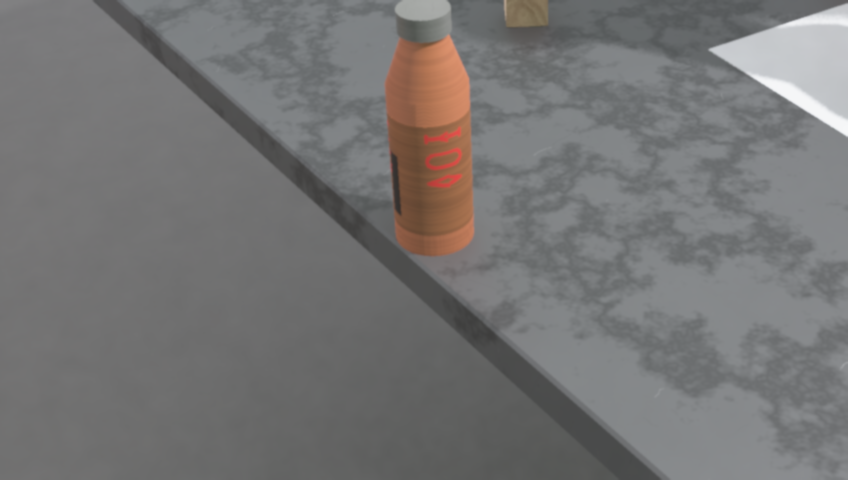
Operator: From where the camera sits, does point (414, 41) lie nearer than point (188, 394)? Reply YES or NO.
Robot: YES
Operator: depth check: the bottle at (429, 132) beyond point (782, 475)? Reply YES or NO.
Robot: YES
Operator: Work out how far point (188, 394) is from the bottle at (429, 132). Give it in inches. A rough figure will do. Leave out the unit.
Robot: 41
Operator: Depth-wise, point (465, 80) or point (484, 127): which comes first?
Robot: point (465, 80)
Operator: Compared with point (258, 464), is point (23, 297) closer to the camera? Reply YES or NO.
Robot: NO
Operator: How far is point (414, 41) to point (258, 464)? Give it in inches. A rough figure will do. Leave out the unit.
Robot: 39
